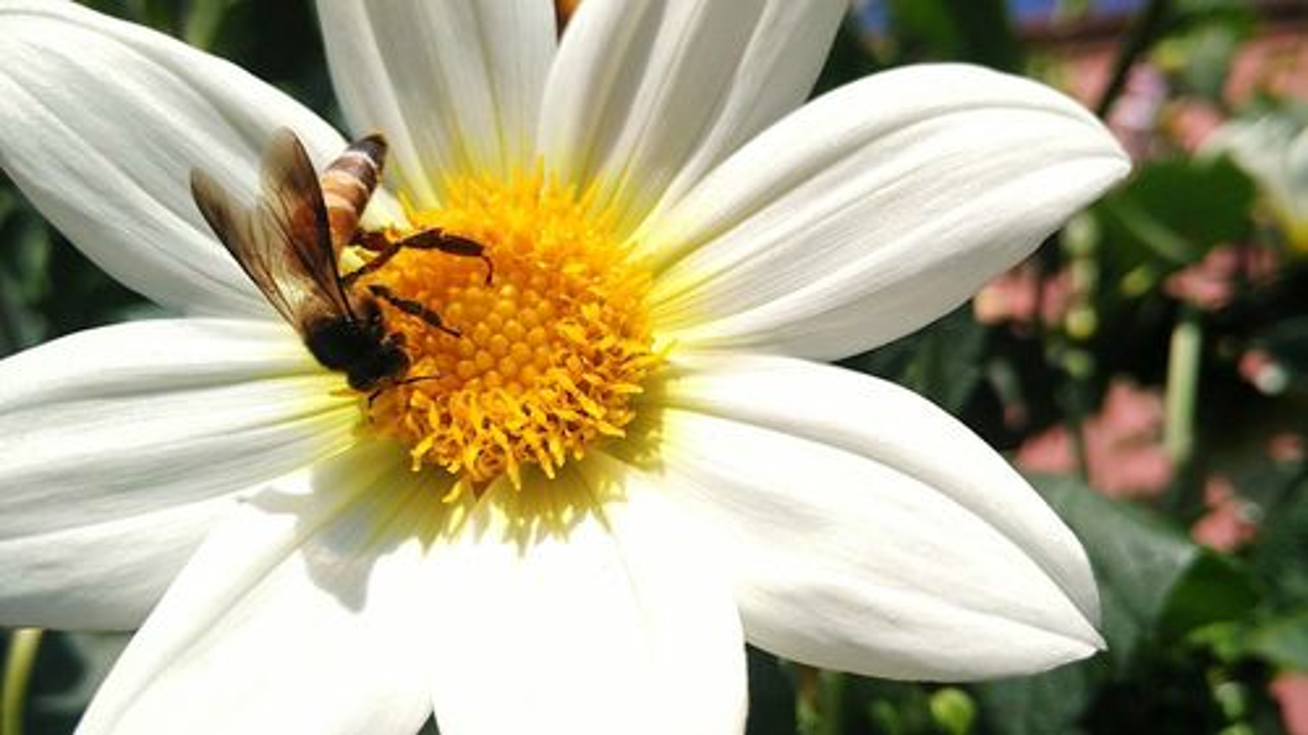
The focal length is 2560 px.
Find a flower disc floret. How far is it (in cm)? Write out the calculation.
Pixel: (516, 333)
Edge pixels: (474, 485), (555, 184)
Size in the image = sqrt((555 - 474)^2 + (485 - 184)^2) = 312 px
True size: about 2.0 cm
Distance = focal length * true size / size in the image = 2560 * 2.0 / 312 = 16.4 cm
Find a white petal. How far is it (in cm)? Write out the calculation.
Pixel: (877, 213)
Edge pixels: (657, 302), (1097, 124)
Size in the image = sqrt((1097 - 657)^2 + (302 - 124)^2) = 475 px
True size: about 2.8 cm
Distance = focal length * true size / size in the image = 2560 * 2.8 / 475 = 15.1 cm
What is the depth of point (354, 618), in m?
0.15
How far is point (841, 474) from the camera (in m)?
0.15
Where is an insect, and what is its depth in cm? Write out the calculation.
Pixel: (315, 249)
Edge pixels: (262, 163), (404, 375)
Size in the image = sqrt((404 - 262)^2 + (375 - 163)^2) = 255 px
True size: about 1.5 cm
Distance = focal length * true size / size in the image = 2560 * 1.5 / 255 = 15.1 cm
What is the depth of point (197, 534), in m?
0.16
